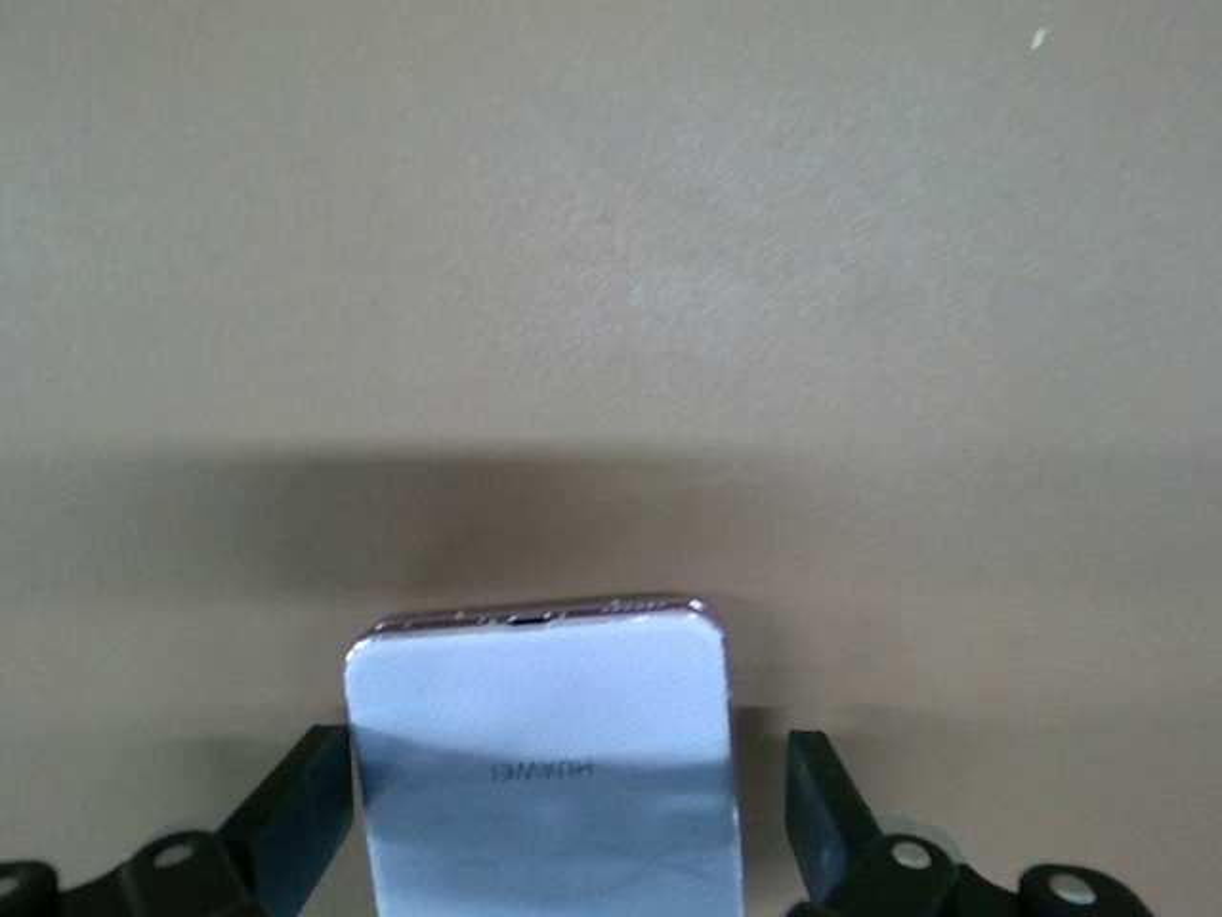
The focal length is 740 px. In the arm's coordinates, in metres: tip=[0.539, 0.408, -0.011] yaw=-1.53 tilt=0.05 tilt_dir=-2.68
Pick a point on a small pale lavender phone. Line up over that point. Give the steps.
Small pale lavender phone: pixel (545, 767)
Spot straight below the gripper: (570, 746)
Gap right in the picture: about -0.004 m
Gap up in the picture: about 0.010 m (measured parallel to the ground, though from here the point appears below the landing spot)
Picture right, in the arm's axes = (cos(yaw), sin(yaw)) = (cos(-1.53), sin(-1.53)) = (0.041, -0.999)
Picture up, in the arm's axes = (-sin(yaw), cos(yaw)) = (0.999, 0.041)
Move = gap right * picture right + gap up * picture up = -0.004 * (0.041, -0.999) + 0.010 * (0.999, 0.041) = (0.010, 0.004) m
Target = tip + move = (0.539, 0.408) + (0.010, 0.004) = (0.549, 0.412) m
Distance to move = sqrt(0.010^2 + 0.004^2) = 0.011 m
Lined up to begin with (within 0.02 m)? 0.011 < 0.02, so yes
